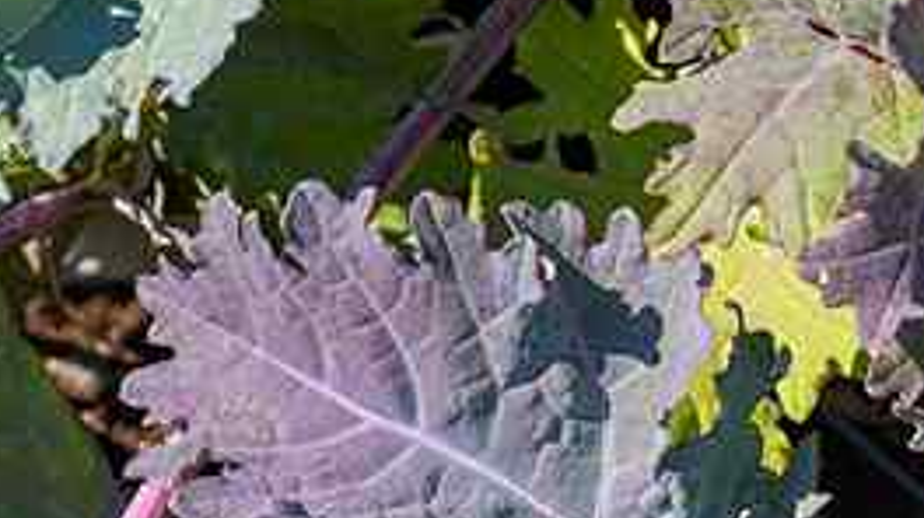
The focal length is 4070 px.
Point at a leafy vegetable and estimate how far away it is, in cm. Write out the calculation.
Position in the image: (456, 411)
Opposite edges: (141, 299), (785, 509)
Apparent size = √((785 − 141)² + (509 − 299)²) = 677 px
Physical size ≈ 18.5 cm
Distance from the camera = focal length × physical size / apparent size = 4070 × 18.5 / 677 = 111.2 cm
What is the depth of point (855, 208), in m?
1.124
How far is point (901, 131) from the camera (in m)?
1.173
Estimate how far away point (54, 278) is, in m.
1.388
